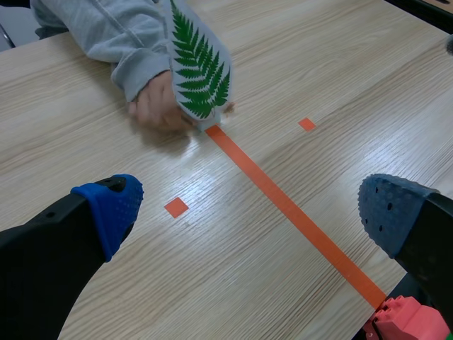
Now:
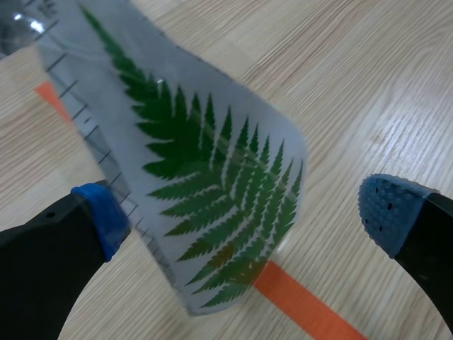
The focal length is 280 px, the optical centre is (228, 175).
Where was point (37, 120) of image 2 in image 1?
hidden
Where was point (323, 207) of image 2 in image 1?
[250, 112]
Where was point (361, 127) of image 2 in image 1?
[283, 85]
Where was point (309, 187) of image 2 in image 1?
[246, 103]
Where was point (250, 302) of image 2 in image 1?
[203, 138]
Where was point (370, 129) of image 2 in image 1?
[287, 87]
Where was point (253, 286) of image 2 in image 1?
[204, 131]
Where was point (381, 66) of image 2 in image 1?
[306, 62]
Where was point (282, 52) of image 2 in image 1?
[255, 45]
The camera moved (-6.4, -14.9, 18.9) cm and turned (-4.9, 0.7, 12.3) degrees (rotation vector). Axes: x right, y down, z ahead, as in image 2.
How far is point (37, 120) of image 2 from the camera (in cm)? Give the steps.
Match in image 1: hidden, so can't triangulate
Depth ≈ 24.1 cm
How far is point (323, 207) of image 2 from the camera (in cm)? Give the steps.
Match in image 1: (250, 112)
Lens distortion: small
Corrected for the turn = (250, 112) rotated by (4.9, -0.7, -12.3) degrees = (230, 84)
Disparity in y = 84 - 207 = -123 px
Pixels from centre = 84 - 175 = -91 px
Depth = (focal length × move down - pixels from centre × move ahead) / disparity = (280 × (-14.9) - (-91) × 18.9) / (-123) = (-4172 - (-1719.9)) / (-123) = -2452.1 / (-123) = 19.9 cm
